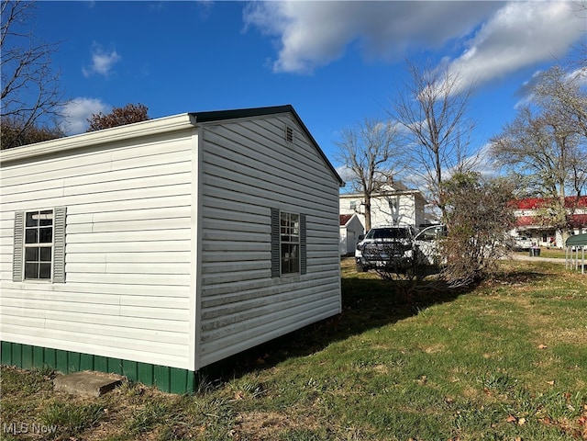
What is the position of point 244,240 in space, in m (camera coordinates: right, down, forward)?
(-0.71, 0.28, 5.66)

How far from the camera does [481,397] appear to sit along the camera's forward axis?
14.1 ft

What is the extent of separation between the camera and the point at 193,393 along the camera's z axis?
4531 mm

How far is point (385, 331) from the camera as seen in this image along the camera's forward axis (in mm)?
7320

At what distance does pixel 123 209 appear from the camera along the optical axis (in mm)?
5211

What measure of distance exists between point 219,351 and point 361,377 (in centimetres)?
184

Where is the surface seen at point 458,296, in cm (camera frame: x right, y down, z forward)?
(453, 208, 1079)

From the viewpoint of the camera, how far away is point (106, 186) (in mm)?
5398

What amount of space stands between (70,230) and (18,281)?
142cm

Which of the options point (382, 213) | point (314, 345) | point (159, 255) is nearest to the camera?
point (159, 255)

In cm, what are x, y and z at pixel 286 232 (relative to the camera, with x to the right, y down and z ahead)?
(-12, 22, 690)

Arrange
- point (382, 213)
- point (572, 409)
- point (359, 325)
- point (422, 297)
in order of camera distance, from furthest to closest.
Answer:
point (382, 213), point (422, 297), point (359, 325), point (572, 409)

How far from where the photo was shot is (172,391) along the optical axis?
4.66 metres

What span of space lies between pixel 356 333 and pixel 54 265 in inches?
203

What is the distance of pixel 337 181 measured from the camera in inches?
360

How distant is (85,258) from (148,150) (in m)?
1.81

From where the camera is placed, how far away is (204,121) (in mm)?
4824

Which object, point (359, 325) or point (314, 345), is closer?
point (314, 345)

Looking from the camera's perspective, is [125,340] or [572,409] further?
[125,340]

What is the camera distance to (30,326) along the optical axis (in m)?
5.98

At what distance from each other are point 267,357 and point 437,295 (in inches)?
265

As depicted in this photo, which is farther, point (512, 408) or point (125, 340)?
point (125, 340)

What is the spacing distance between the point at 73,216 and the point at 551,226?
3190cm
